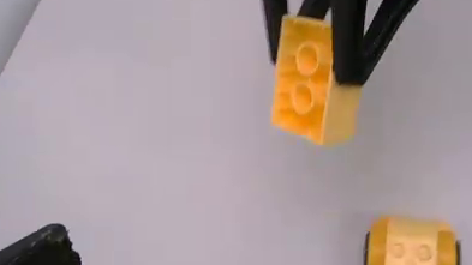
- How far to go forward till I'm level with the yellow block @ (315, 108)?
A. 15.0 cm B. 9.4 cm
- B. 9.4 cm
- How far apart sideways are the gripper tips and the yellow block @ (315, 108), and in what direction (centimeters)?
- 0.7 cm right
